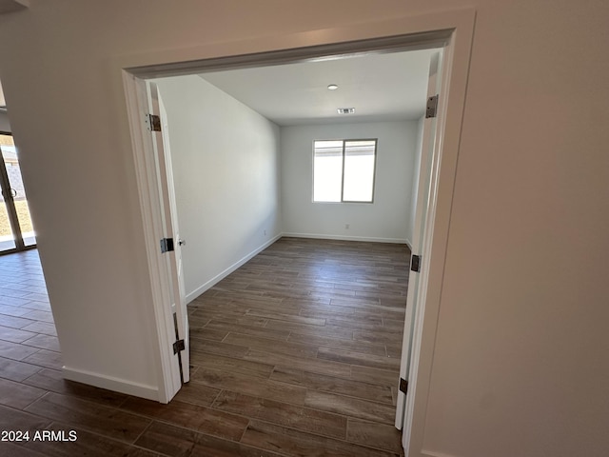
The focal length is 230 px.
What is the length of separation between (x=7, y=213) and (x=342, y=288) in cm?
683

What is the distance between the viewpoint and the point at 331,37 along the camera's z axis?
0.94m

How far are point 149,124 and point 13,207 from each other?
6.20m

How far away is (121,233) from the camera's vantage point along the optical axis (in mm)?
1371

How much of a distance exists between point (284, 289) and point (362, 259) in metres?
1.89

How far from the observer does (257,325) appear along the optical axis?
7.94 feet

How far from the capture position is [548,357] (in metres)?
0.99

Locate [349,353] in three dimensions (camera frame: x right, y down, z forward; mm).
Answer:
(394, 1092, 2033)

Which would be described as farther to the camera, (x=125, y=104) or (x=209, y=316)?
(x=209, y=316)

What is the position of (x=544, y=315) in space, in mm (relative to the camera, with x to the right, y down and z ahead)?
(988, 358, 958)

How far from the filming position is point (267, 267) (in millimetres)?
4059

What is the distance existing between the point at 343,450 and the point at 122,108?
2.20 metres

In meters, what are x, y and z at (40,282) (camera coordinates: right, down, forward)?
(-3.86, 0.79, 3.41)

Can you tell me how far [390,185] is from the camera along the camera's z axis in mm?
5359

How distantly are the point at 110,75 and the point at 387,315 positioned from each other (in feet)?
9.71

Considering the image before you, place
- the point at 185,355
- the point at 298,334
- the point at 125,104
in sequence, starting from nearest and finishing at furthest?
the point at 125,104
the point at 185,355
the point at 298,334

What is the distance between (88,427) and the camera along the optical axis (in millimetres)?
1413

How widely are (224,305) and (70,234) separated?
169cm

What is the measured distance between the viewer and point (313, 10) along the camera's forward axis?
946 millimetres

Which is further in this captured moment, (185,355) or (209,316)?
(209,316)

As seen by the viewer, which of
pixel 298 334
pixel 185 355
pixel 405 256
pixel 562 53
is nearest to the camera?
pixel 562 53

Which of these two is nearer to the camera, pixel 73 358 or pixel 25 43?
pixel 25 43

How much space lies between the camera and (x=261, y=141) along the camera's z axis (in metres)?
4.65
